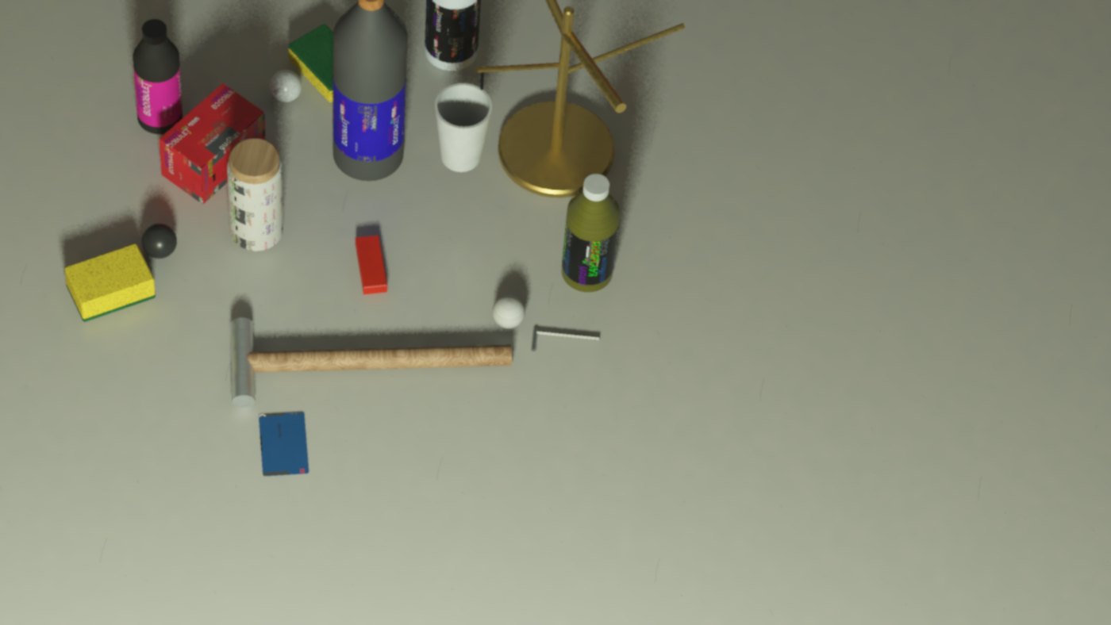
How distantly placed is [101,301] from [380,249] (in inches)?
13.53

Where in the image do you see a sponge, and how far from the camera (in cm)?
[109,282], 411.7 cm

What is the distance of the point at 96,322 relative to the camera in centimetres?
412.9

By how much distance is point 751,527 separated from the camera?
4.019 metres

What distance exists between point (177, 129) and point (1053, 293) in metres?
1.086

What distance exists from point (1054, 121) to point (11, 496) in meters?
1.393

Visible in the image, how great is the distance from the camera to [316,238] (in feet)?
13.834

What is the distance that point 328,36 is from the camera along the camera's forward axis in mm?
4357

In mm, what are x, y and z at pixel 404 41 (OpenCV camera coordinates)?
(-179, -320, 4095)

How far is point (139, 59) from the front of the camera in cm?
419.2

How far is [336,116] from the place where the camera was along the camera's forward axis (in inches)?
165.43

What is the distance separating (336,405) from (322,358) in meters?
0.058

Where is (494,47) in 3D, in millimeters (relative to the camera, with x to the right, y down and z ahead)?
(-77, -336, 4399)

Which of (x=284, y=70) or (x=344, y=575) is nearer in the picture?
(x=344, y=575)

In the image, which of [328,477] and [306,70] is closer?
[328,477]

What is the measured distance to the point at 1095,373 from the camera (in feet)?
13.671

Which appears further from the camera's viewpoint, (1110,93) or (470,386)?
(1110,93)

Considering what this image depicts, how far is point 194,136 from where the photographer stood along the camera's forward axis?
4.201m

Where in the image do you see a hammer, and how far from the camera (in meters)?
[344, 359], 4.091 meters
